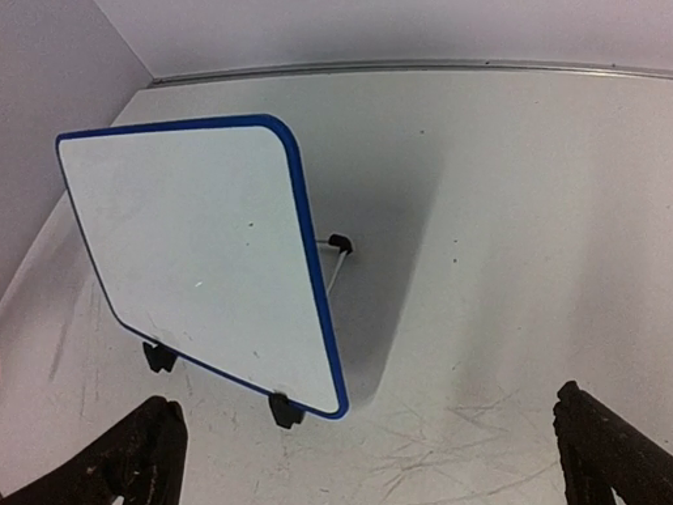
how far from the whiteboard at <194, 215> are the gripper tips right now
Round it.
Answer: 21 cm
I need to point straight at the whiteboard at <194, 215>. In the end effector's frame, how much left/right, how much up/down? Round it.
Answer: 11 cm left / 4 cm down
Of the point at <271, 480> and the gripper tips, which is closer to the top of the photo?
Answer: the gripper tips
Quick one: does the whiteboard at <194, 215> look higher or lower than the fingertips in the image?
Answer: higher
